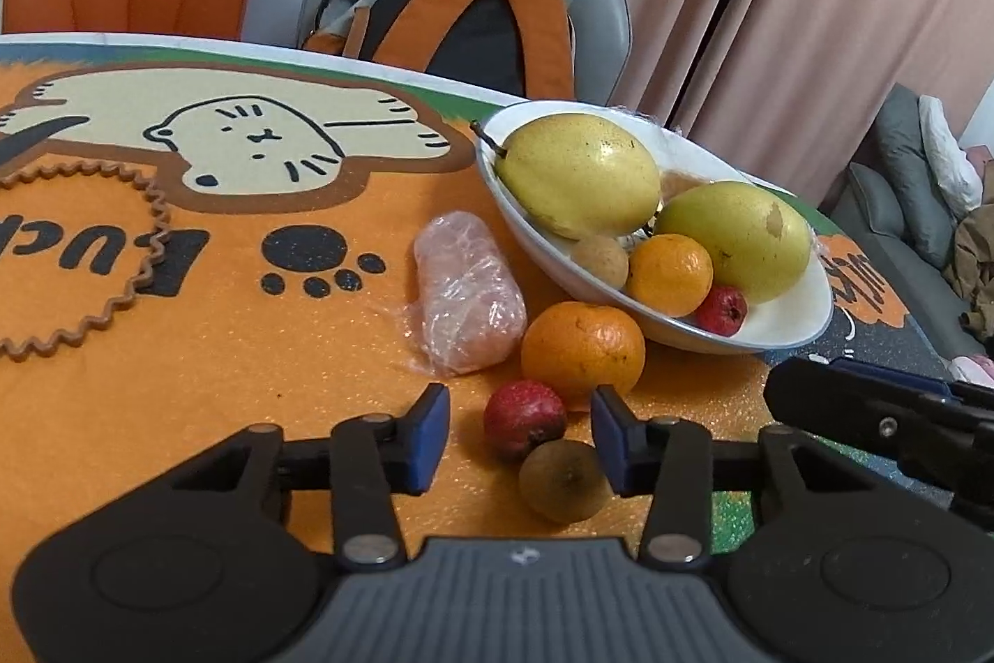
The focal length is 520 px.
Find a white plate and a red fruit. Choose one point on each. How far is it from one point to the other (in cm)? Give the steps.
White plate: pixel (785, 323), depth ≈ 23.3 cm
Red fruit: pixel (526, 414), depth ≈ 15.3 cm
Gap across the image ≈ 13.0 cm
Depth gap = 23.3 − 15.3 = 8.0 cm
Straight-line distance = √(gap across the image² + depth gap²) = √(13.0² + 8.0²) = 15.3 cm
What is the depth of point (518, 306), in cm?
18.8
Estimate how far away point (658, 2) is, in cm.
130.8
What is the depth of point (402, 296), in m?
0.205
